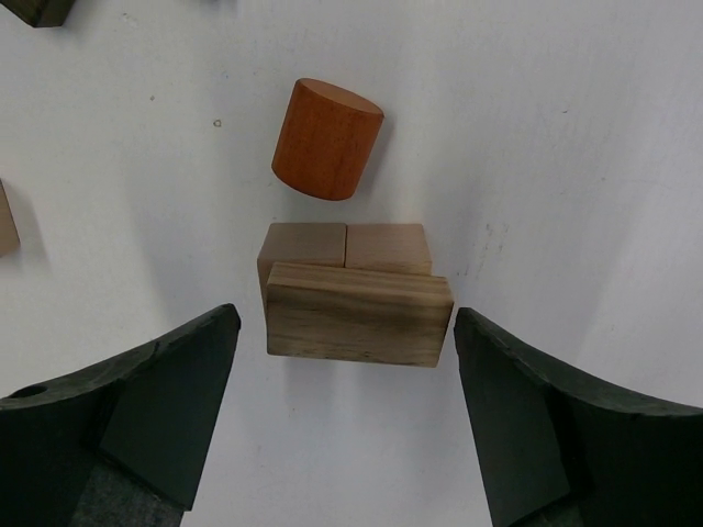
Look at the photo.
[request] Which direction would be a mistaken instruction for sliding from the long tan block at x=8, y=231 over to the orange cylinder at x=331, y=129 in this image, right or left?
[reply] Left
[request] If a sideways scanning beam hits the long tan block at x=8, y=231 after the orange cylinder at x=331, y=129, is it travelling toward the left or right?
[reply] Left
